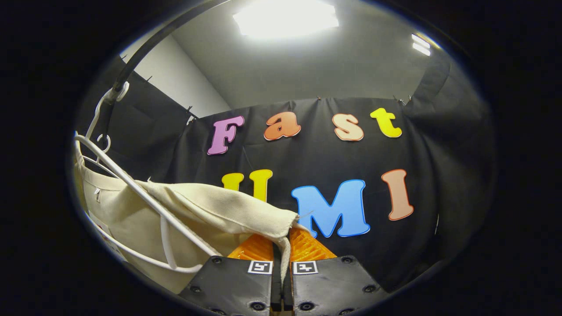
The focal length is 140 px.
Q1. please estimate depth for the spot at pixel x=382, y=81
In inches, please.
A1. 65.7 inches

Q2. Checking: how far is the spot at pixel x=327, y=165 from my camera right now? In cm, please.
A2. 63.5 centimeters

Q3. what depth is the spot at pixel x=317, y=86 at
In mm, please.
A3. 2132 millimeters

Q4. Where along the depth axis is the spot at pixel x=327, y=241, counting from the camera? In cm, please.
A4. 45.8 centimeters

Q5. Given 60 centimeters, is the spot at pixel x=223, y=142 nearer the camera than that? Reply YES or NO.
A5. NO

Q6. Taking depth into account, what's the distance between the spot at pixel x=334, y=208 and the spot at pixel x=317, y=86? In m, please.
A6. 2.412 meters

